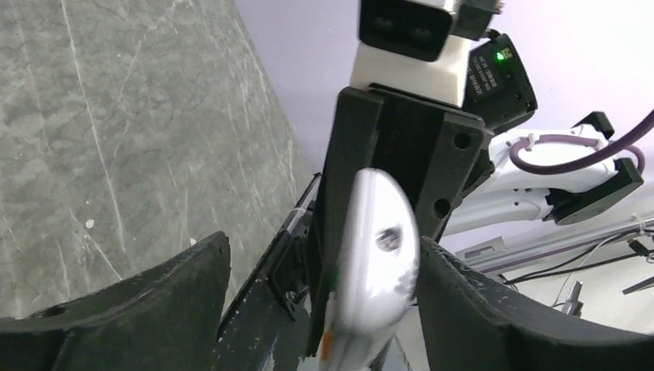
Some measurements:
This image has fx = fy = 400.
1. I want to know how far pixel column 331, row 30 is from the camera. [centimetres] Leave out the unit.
72.6
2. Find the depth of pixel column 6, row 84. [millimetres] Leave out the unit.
256
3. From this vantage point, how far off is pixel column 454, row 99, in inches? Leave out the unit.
7.9
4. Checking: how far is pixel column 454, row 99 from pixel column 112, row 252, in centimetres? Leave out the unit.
24.9
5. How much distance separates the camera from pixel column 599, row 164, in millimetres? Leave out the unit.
397
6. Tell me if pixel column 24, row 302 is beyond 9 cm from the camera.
yep
